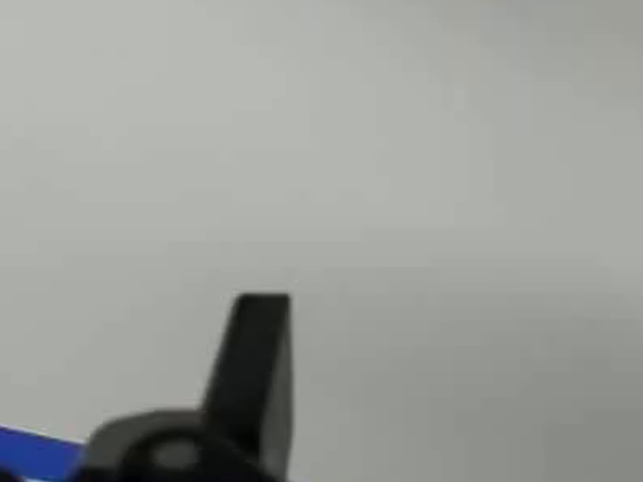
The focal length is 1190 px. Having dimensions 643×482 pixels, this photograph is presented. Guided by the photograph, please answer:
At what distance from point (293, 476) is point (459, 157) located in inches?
6.83

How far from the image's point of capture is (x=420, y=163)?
1.736 feet

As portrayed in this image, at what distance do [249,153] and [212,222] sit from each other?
3.7 cm

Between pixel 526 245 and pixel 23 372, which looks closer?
pixel 526 245

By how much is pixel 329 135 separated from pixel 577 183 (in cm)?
11.2

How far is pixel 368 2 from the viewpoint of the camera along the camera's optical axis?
0.51 metres

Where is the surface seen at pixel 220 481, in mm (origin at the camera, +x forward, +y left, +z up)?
(113, 9, -22)

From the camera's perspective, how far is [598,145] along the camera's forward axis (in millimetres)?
520

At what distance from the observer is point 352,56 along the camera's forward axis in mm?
518

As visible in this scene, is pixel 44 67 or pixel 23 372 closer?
pixel 44 67

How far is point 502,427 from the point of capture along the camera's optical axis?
56.2 centimetres

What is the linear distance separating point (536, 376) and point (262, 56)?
0.19 m

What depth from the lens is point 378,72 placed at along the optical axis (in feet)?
1.70

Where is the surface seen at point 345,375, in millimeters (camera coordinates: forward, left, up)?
(560, -12, -63)

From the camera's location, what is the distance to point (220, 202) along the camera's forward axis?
1.778 ft

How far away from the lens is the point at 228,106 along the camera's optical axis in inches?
20.84

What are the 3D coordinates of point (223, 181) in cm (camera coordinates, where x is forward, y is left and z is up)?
(53.9, 4.3, 2.7)

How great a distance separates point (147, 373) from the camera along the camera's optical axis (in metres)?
0.57

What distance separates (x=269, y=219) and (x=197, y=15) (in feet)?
0.32
